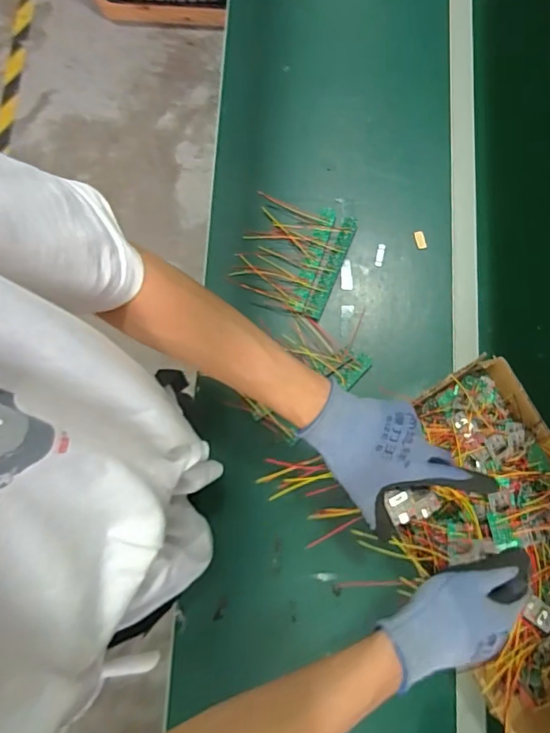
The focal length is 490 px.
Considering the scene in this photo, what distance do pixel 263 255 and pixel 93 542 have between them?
19.25 inches

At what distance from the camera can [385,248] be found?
0.78 m

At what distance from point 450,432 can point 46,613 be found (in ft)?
1.42

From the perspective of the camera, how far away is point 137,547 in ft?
1.57

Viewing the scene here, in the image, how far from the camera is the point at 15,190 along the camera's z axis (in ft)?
1.14

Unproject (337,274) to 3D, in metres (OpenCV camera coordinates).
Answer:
(0.117, -0.156, 0.775)

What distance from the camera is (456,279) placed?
771 millimetres

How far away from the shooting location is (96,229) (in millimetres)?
406

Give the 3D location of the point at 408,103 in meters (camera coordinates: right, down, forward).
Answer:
(0.250, -0.475, 0.788)

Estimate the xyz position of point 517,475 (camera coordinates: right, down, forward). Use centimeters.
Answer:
(31.3, 13.1, 57.4)

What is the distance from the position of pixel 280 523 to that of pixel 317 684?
14.21 inches

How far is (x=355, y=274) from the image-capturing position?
787mm

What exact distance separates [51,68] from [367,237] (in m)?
1.46

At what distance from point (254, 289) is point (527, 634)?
601mm

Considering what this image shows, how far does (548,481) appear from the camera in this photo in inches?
22.45

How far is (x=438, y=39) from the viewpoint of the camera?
80.6 centimetres

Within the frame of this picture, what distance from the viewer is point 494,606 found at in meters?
0.42

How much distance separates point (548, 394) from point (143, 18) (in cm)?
174.5
